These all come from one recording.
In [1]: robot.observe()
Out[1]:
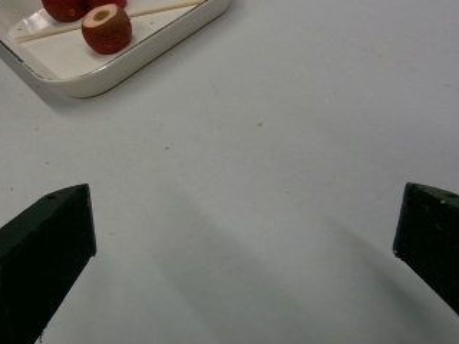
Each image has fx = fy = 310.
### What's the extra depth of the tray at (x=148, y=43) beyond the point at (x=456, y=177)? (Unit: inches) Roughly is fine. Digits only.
2

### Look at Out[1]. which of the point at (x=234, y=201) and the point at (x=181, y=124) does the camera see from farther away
point at (x=181, y=124)

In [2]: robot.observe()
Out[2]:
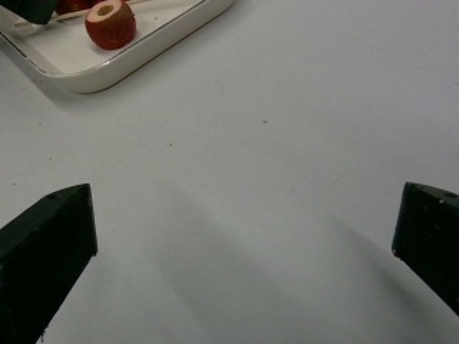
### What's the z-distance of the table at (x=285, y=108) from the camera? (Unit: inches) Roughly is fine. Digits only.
6

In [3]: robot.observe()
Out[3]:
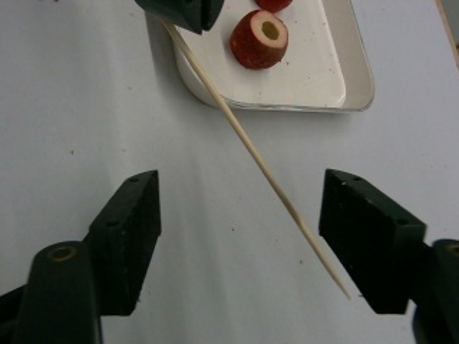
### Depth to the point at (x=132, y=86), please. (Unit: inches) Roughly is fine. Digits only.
5

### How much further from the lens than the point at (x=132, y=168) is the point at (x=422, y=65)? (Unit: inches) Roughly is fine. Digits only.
8

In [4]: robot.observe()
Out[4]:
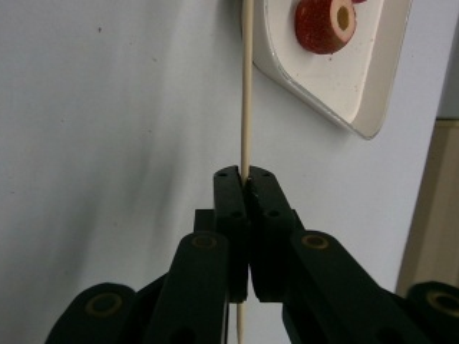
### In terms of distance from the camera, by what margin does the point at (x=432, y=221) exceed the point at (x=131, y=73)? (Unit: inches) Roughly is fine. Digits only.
48

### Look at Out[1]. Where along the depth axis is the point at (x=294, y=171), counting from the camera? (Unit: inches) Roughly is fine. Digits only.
5

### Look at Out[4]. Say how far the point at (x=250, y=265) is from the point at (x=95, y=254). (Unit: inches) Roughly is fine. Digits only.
2

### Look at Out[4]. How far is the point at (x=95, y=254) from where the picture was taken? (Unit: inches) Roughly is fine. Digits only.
4

